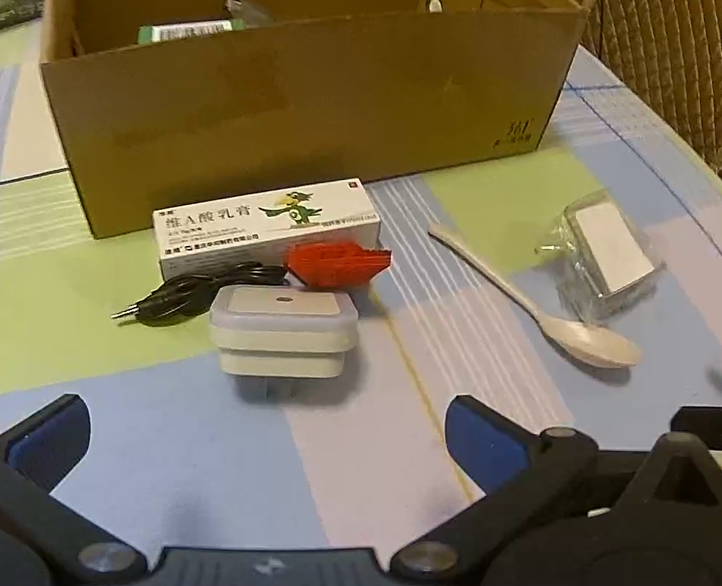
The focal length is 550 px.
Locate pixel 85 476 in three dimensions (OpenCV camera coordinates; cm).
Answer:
(-12.5, 8.8, 22.1)

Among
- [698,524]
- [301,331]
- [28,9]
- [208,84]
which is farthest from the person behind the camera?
[28,9]

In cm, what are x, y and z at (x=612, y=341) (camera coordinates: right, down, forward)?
(14.5, 2.9, 28.9)

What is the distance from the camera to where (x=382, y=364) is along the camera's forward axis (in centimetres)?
28.3

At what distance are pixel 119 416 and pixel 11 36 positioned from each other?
440mm

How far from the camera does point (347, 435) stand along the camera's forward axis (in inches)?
10.12

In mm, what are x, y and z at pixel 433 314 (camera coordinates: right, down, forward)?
(41, 12, 306)

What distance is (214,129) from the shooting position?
0.269m

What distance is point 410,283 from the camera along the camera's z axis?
317 millimetres

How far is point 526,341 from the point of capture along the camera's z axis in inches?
12.01

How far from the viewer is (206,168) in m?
0.289

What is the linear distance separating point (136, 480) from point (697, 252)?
1.363ft

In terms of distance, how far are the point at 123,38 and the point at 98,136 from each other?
0.685 ft

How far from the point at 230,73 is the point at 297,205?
8.7 centimetres

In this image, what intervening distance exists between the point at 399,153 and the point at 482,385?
156mm

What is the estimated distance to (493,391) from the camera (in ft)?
0.926

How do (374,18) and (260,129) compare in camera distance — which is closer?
(374,18)

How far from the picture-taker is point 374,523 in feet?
0.764

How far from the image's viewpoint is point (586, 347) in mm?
287

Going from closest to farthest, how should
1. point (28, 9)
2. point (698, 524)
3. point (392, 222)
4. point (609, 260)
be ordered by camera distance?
point (698, 524), point (609, 260), point (392, 222), point (28, 9)

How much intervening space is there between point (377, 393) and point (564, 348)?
111 millimetres

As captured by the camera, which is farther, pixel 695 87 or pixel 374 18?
pixel 695 87

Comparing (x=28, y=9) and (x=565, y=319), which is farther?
(x=28, y=9)
